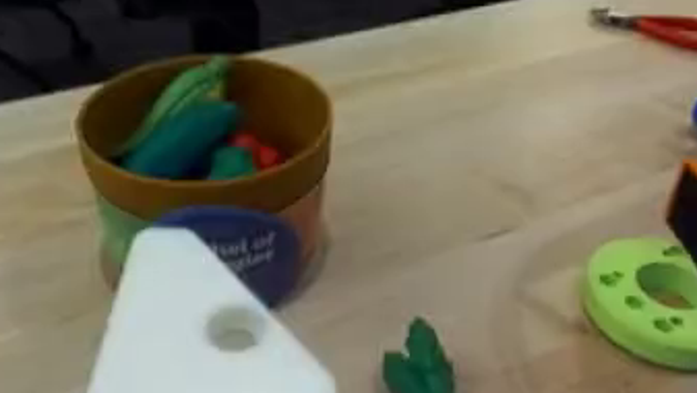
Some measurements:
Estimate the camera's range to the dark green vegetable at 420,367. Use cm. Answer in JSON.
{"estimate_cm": 37.3}
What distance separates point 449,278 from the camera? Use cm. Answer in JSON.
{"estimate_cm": 45.3}
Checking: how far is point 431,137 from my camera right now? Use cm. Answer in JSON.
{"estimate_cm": 58.3}
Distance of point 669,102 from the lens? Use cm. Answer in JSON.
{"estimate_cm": 64.5}
